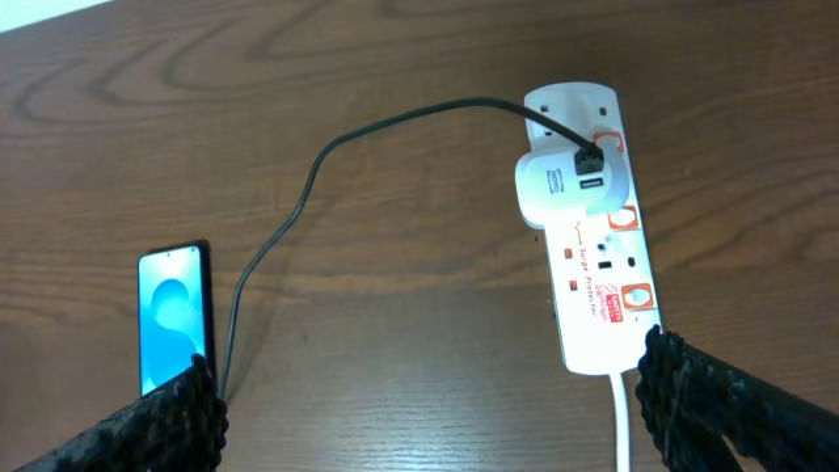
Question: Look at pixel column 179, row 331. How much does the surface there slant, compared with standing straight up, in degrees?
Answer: 88

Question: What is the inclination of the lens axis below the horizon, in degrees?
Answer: 75

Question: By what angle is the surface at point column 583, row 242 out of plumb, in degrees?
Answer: 88

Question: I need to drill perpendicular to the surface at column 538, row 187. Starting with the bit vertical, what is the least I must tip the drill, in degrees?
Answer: 9

